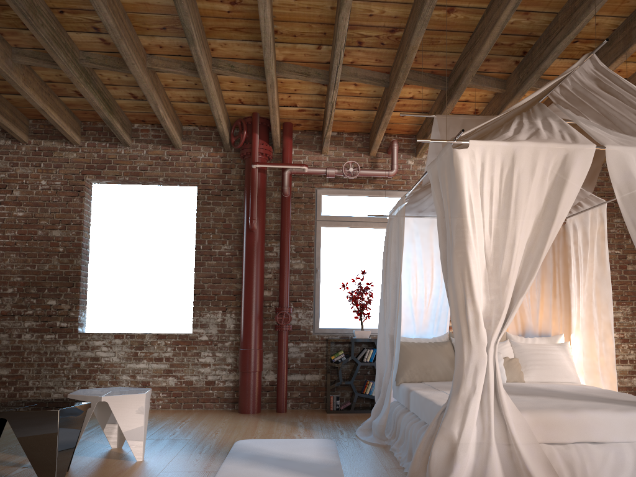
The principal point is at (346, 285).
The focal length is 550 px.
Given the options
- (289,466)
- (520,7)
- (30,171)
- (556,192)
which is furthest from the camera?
(30,171)

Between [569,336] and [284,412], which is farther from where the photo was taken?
[284,412]

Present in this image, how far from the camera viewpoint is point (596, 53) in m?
4.87

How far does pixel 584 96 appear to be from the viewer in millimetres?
3746

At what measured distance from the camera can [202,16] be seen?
4439mm

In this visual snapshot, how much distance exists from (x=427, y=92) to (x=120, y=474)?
452 centimetres

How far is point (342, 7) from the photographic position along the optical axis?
12.8 ft

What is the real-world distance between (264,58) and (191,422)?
3.54 meters

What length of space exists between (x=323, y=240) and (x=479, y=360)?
3.89m

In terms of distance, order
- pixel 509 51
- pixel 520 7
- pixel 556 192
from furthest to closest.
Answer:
1. pixel 509 51
2. pixel 520 7
3. pixel 556 192

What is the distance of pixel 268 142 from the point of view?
6436mm

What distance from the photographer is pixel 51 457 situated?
3220 millimetres

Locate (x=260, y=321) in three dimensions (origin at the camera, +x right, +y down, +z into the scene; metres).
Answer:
(-0.97, 0.41, 6.25)

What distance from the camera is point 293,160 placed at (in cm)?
669

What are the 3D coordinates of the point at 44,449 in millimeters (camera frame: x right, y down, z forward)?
(-1757, 961, 3207)

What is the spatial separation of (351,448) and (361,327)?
2116mm

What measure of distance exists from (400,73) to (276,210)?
2443 millimetres

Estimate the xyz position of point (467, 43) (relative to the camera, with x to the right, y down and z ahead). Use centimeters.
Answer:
(106, -212, 479)

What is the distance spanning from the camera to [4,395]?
6196mm

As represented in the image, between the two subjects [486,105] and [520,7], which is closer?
[520,7]

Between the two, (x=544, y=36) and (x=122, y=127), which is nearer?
(x=544, y=36)

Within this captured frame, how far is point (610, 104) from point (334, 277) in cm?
378

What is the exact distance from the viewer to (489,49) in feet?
14.5
